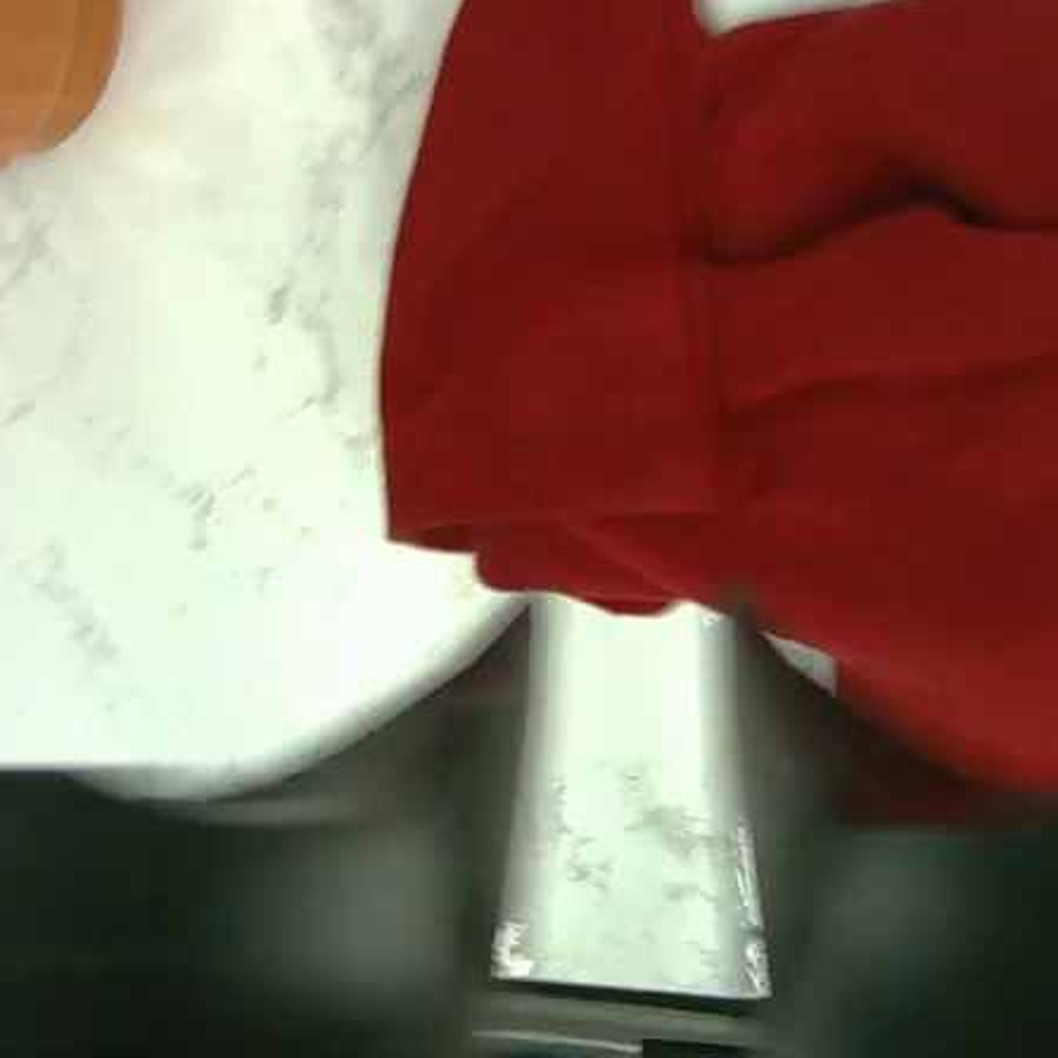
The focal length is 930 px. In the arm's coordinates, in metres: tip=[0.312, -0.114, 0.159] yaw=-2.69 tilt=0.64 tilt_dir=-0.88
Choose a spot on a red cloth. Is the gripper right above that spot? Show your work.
Red cloth: at (1004, 442)
Going straight down, the gripper lands at: (688, 488)
Gap right in the picture ≈ 0.074 m
Gap up in the picture ≈ 0.011 m
Picture right, in the arm's axes = (cos(yaw), sin(yaw)) = (cos(-2.69), sin(-2.69)) = (-0.900, -0.436)
Picture up, in the arm's axes = (-sin(yaw), cos(yaw)) = (0.436, -0.900)
Move = gap right × picture right + gap up × picture up = 0.074 × (-0.900, -0.436) + 0.011 × (0.436, -0.900) = (-0.062, -0.042) m
Target = tip + move = (0.312, -0.114) + (-0.062, -0.042) = (0.250, -0.156) m
Length of the move = √((-0.062)² + (-0.042)²) = 0.075 m
Lined up (within 0.02 m)? 0.075 ≥ 0.02, so no
